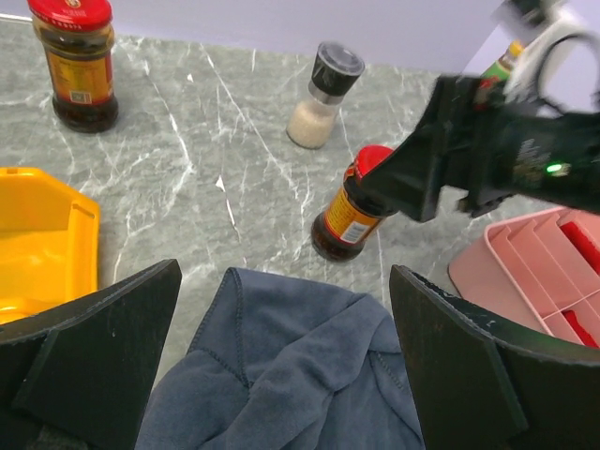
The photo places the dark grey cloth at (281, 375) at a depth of eleven inches.
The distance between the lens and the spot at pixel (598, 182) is eight inches.
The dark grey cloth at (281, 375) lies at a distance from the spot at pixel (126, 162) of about eleven inches.
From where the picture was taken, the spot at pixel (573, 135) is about nine inches away.
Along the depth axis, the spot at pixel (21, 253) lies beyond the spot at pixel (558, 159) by four inches.
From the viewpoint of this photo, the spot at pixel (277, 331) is fourteen inches away.
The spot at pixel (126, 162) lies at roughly sixteen inches from the camera.
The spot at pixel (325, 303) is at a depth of fifteen inches.
